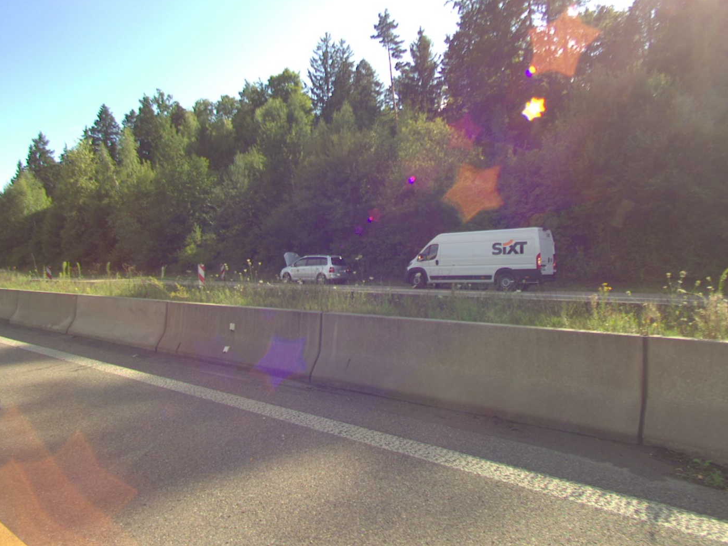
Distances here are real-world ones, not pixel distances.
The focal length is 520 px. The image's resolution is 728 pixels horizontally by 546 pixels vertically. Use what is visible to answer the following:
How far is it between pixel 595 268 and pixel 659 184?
431 centimetres

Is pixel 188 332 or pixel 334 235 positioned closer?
pixel 188 332

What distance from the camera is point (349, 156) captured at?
3157cm

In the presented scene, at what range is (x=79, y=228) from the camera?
57779 millimetres

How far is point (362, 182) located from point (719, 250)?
17.4m

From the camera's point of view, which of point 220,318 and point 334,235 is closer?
point 220,318

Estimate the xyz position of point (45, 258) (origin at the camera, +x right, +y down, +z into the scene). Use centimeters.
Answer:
(-4190, -179, 6539)

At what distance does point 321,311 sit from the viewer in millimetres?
6586

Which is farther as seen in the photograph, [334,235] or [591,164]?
[334,235]

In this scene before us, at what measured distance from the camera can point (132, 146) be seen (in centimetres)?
5210

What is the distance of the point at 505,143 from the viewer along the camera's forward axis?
52.3m

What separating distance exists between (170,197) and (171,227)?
298cm

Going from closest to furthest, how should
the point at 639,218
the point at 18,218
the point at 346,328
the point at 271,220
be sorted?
the point at 346,328, the point at 639,218, the point at 271,220, the point at 18,218

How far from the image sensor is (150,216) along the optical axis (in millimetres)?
47353

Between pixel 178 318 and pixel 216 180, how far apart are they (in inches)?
2242

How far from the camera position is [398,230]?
3154 centimetres

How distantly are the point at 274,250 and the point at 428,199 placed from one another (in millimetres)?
12463

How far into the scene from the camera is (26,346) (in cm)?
894

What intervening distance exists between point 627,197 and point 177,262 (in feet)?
124

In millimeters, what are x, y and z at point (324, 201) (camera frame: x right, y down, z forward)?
(-2413, -4130, 31129)

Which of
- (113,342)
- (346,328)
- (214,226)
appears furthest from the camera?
(214,226)

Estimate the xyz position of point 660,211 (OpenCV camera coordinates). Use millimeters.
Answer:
(12577, -2574, 23547)

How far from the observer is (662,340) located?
14.6 ft
